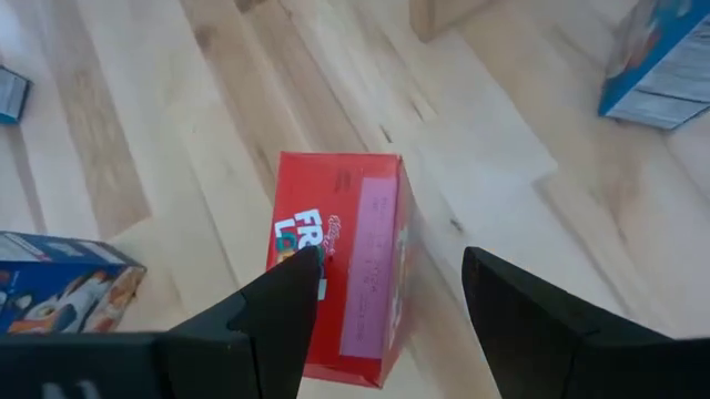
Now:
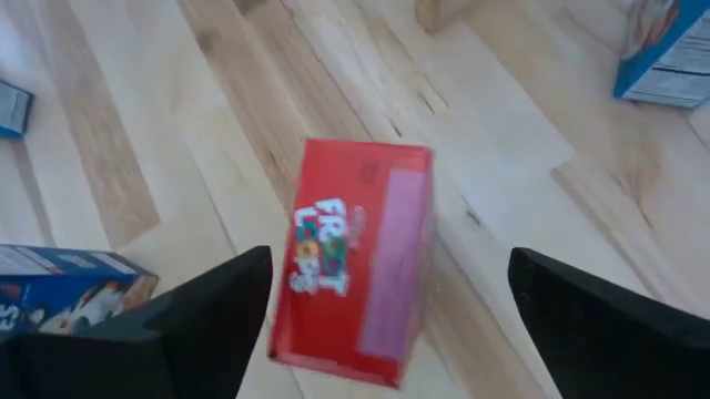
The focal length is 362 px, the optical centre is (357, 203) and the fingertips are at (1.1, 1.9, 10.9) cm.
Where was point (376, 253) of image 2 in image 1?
[352, 260]
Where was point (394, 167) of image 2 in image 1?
[367, 177]
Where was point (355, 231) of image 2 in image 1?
[331, 239]
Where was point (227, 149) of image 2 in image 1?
[219, 144]
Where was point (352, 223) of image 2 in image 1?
[328, 232]
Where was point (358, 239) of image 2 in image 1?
[335, 247]
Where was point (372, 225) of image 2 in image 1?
[347, 233]
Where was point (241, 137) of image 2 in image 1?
[233, 134]
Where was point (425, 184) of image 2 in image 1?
[397, 193]
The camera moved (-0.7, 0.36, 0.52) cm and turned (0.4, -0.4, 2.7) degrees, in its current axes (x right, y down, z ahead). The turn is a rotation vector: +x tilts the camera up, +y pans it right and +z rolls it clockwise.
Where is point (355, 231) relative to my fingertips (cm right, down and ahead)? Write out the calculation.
Match in image 1: (331, 239)
Lens distortion: small
With the camera's turn undone = (331, 239) rotated by (-0.4, 0.4, -2.7) degrees = (335, 243)
Parallax in x = 335 - 355 = -20 px
Pixels from centre = 335 - 357 = -22 px
Depth = (focal length * move right - pixels from centre * move ahead) / parallax = (362 * (-0.7) - (-22) * 0.52) / (-20) = (-253.4 - (-11.44)) / (-20) = -241.96 / (-20) = 12.1 cm
Right of the camera = (x - centre x) * depth / focal length = (355 - 357) * 12.1 / 362 = -0.1 cm
Down from the camera = (y - centre y) * depth / focal length = (231 - 203) * 12.1 / 362 = 0.9 cm
Offset = (right, down, depth) - fingertips = (-0.1, 0.9, 12.1) - (1.1, 1.9, 10.9) = (-1.2, -1.0, 1.2) cm
If I closed now, would that point be between the fingertips? maybe
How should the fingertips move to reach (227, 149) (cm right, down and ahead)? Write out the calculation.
Match in image 1: (219, 144)
Lens distortion: small
With the camera's turn undone = (219, 144) rotated by (-0.4, 0.4, -2.7) degrees = (219, 153)
Parallax in x = 219 - 227 = -8 px, too small to triangulate
Depth: about 27.0 cm
Right of the camera = (x - centre x) * depth / focal length = (227 - 357) * 27.0 / 362 = -9.7 cm
Down from the camera = (y - centre y) * depth / focal length = (149 - 203) * 27.0 / 362 = -4.0 cm
Offset = (right, down, depth) - fingertips = (-9.7, -4.0, 27.0) - (1.1, 1.9, 10.9) = (-10.8, -5.9, 16.1) cm
If I closed now, would that point be between the fingertips? no
